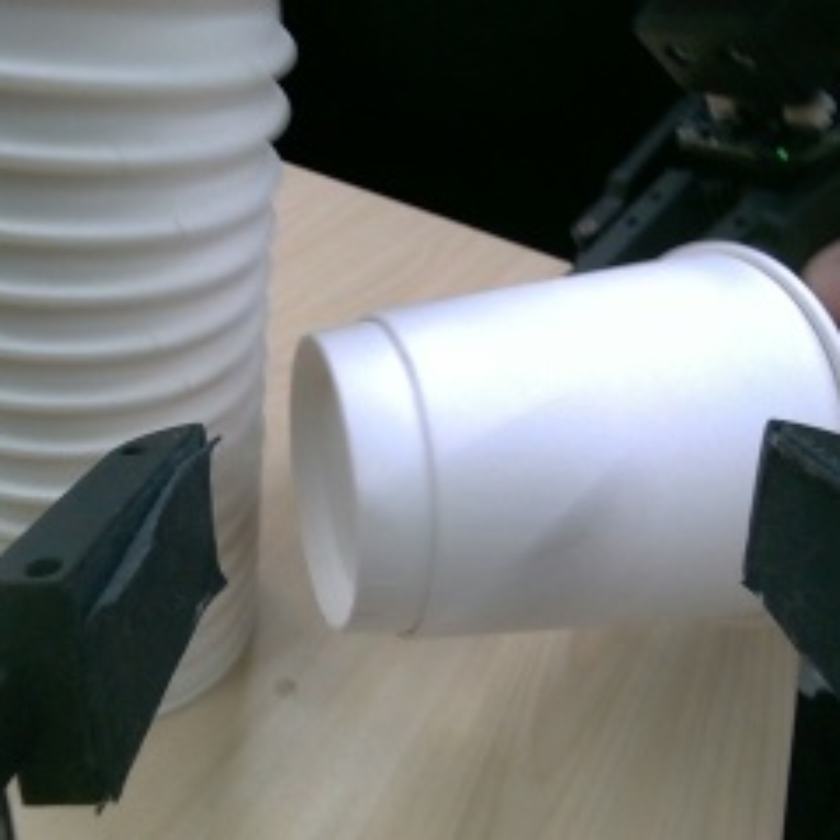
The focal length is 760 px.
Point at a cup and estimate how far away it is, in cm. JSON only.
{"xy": [579, 463], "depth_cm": 14.2}
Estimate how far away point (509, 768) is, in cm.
23.3
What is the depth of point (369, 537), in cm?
14.1
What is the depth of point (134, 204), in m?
0.137
